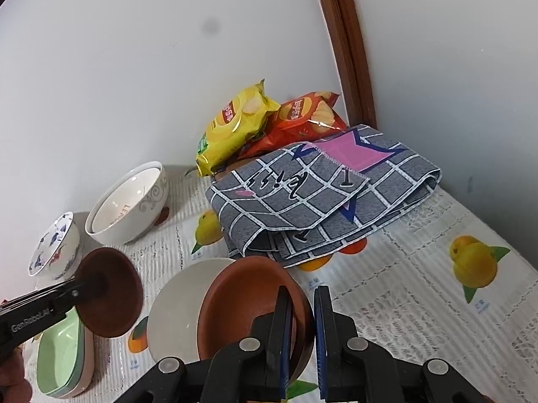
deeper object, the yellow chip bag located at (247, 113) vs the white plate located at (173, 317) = yellow chip bag
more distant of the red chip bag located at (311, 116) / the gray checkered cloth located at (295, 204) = red chip bag
